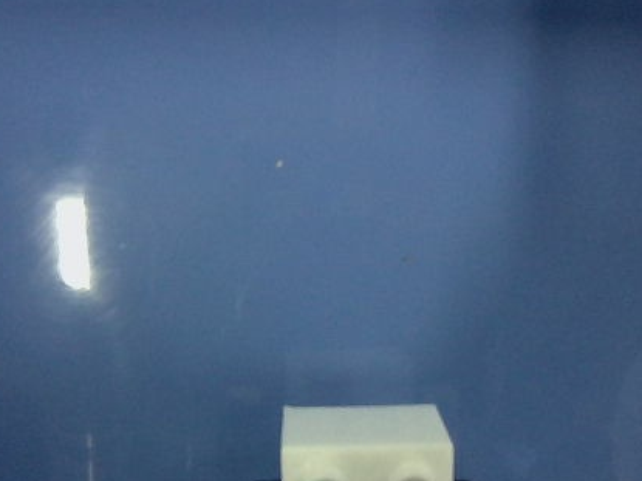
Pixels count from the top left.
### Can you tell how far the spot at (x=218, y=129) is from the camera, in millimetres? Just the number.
157

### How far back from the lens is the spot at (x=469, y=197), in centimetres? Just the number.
16.0

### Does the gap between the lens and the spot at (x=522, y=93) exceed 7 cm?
Yep

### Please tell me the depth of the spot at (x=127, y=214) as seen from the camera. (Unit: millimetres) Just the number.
158

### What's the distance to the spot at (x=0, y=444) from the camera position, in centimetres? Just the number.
16.3

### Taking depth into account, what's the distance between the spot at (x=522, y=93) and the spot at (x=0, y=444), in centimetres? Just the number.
14.2

